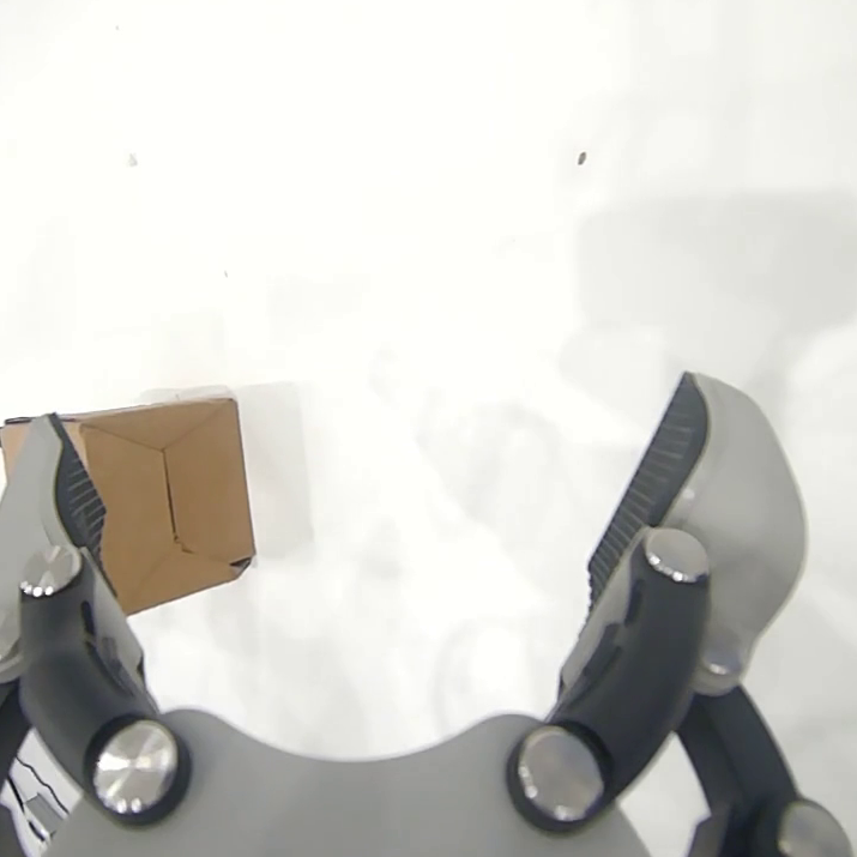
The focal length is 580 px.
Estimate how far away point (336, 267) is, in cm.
24.2
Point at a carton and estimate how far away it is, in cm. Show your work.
Pixel: (180, 494)
Edges: (147, 406), (197, 590)
Size in pixels = sqrt((197 - 147)**2 + (590 - 406)**2) = 191 px
Real size ~ 8.8 cm
Distance = focal length * real size / size in pixels = 580 * 8.8 / 191 = 26.7 cm
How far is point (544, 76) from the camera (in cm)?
18.5
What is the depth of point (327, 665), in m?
0.260
